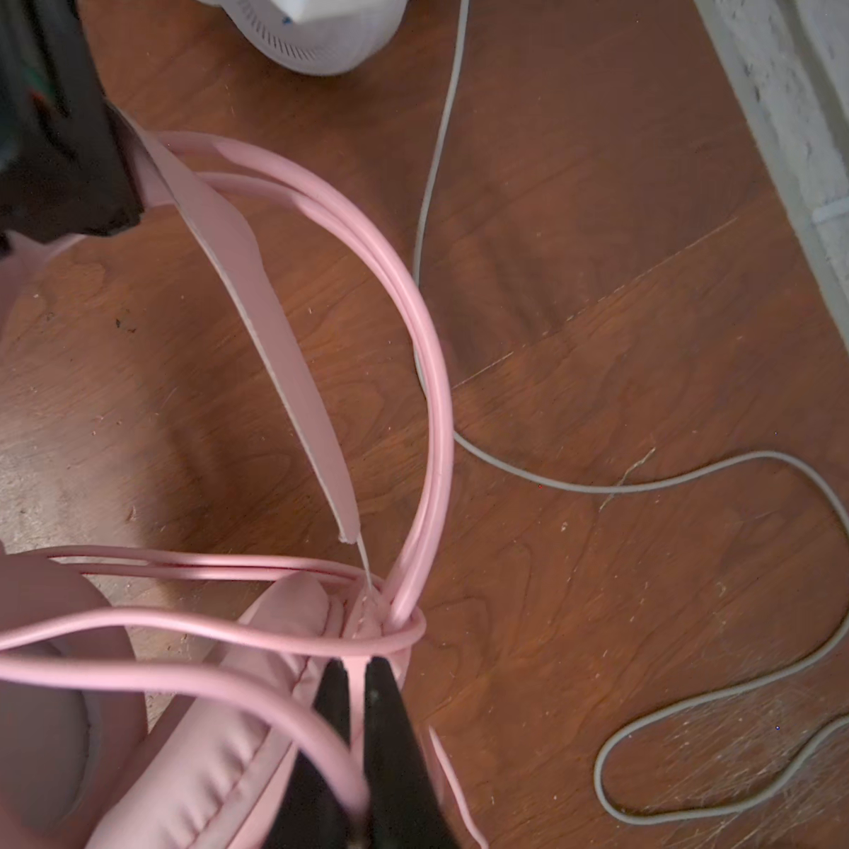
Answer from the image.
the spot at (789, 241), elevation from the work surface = 0.0 centimeters
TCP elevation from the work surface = 18.0 centimeters
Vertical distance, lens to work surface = 27.3 centimeters
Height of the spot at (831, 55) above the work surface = 2.3 centimeters
